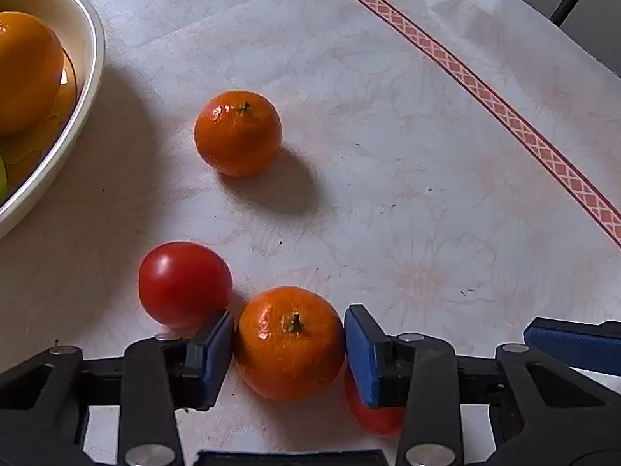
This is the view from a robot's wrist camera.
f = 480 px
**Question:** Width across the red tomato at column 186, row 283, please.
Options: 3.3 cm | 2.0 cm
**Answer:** 3.3 cm

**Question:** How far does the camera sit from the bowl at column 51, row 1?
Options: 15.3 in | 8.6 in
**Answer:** 8.6 in

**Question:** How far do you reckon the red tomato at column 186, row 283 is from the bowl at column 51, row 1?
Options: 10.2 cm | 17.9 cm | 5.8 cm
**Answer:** 17.9 cm

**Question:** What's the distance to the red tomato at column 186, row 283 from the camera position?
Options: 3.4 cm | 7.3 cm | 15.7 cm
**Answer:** 15.7 cm

